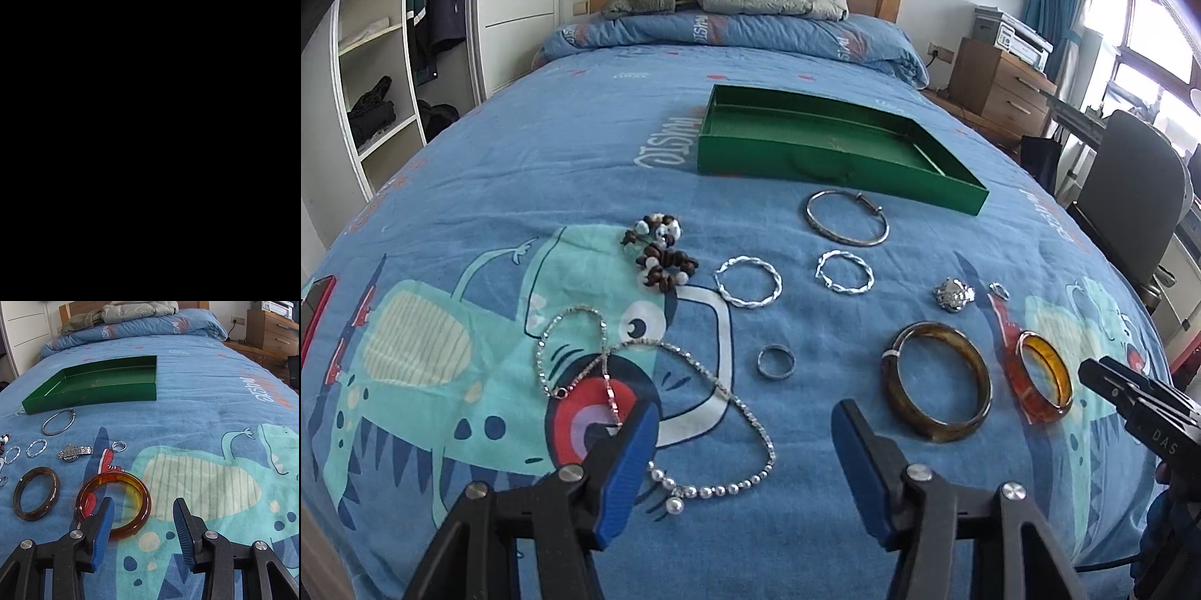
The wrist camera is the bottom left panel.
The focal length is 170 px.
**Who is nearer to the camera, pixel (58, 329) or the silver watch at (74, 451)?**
the silver watch at (74, 451)

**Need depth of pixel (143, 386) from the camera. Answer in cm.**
27.9 centimeters

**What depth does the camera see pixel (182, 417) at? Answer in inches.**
10.1 inches

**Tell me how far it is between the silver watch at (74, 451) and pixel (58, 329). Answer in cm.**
216.9 centimeters

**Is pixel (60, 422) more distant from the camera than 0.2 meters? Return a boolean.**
true

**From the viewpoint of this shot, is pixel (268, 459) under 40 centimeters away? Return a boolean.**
true

